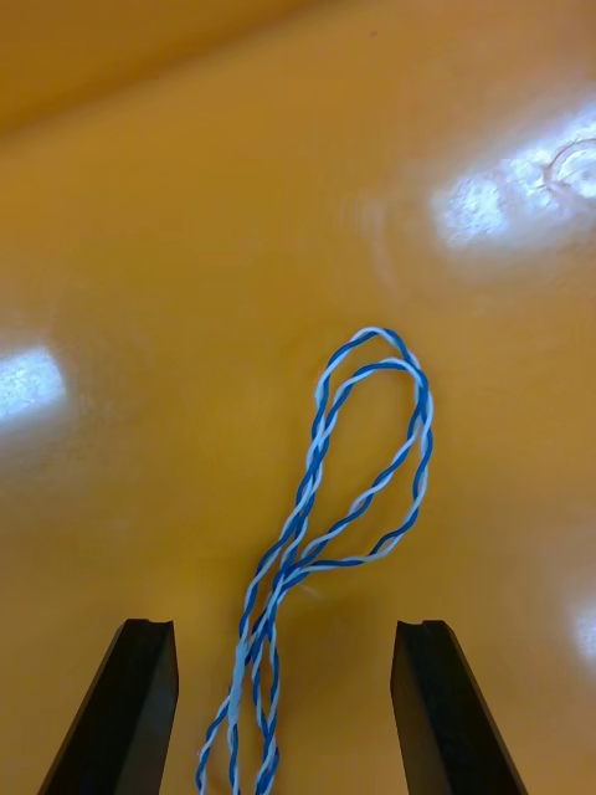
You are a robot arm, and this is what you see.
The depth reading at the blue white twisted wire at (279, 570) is 0.120 metres.
